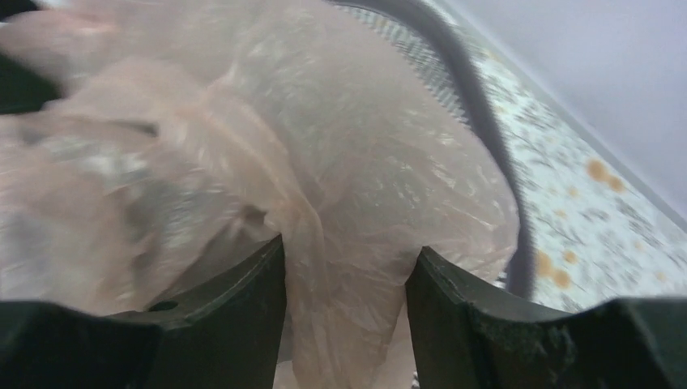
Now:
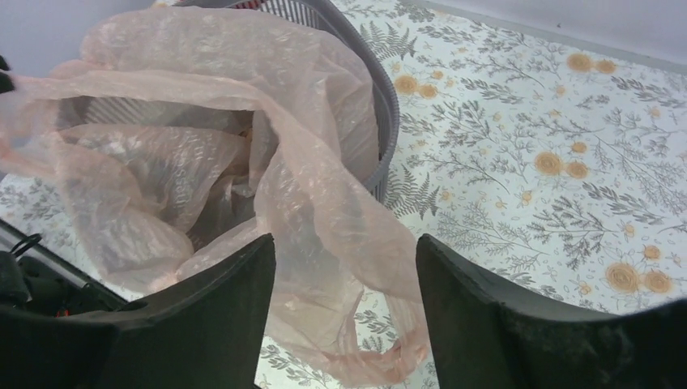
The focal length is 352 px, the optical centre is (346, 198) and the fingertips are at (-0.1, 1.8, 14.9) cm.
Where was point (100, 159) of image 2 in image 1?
[68, 180]
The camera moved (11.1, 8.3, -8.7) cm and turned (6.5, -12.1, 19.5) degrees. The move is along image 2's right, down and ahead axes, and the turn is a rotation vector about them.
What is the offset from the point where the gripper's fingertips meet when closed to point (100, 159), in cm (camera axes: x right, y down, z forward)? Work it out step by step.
Same point in image 1: (68, 180)
Lens distortion: small
Without the rotation = (68, 180) rotated by (-6.5, 12.1, -19.5) degrees = (184, 291)
Disparity in y = 291 − 159 = 132 px
Pixels from centre = 291 − 198 = 93 px
Depth = (focal length × move down − pixels from centre × move ahead) / disparity = (352 × 8.3 − 93 × (-8.7)) / 132 = (2921.6 − (-809.1)) / 132 = 3730.7 / 132 = 28.3 cm
Right of the camera ≈ -20.1 cm
Down from the camera ≈ -3.2 cm
Offset = (right, down, depth) − fingertips = (-20.1, -3.2, 28.3) − (-0.1, 1.8, 14.9) = (-20.0, -5.0, 13.4) cm
Between the fingers? no
